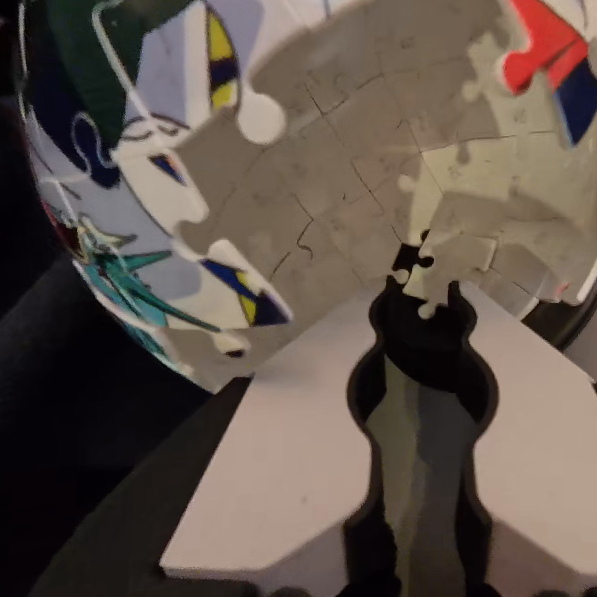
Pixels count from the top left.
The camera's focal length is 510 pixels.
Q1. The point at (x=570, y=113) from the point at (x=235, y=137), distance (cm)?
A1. 4.9

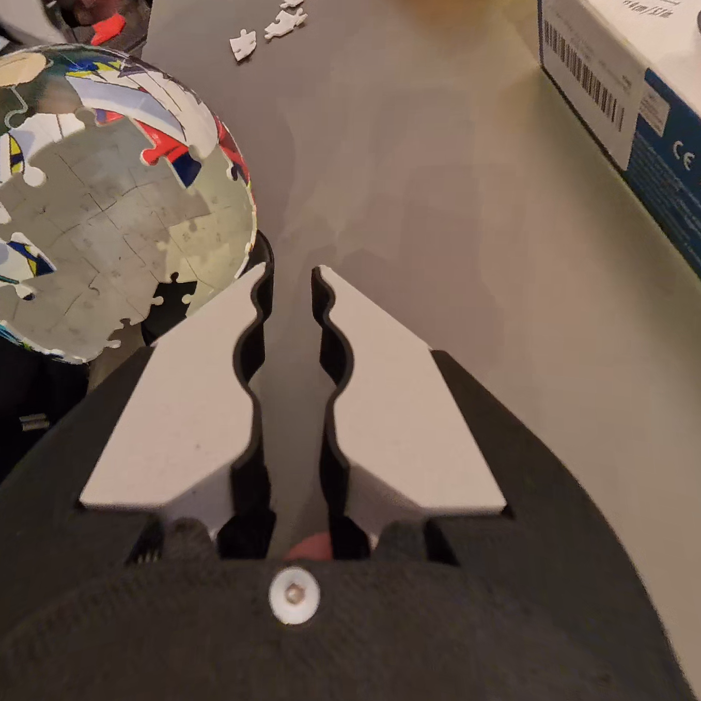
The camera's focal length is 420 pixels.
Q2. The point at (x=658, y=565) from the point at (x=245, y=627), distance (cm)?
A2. 12.0

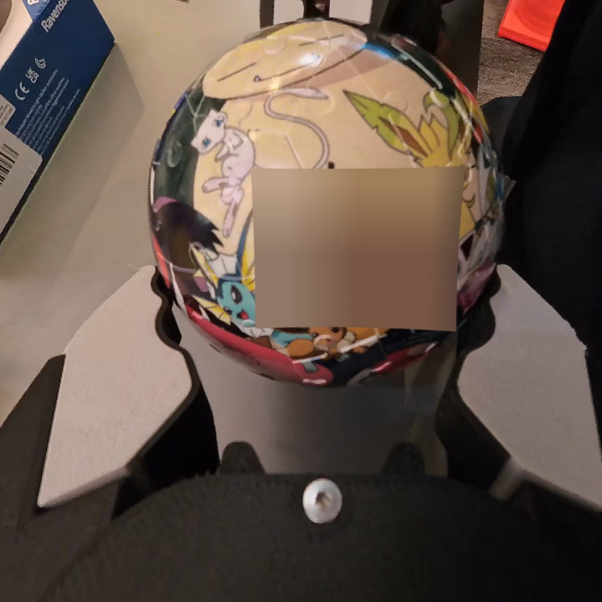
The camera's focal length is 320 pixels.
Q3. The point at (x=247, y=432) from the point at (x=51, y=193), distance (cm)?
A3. 19.4

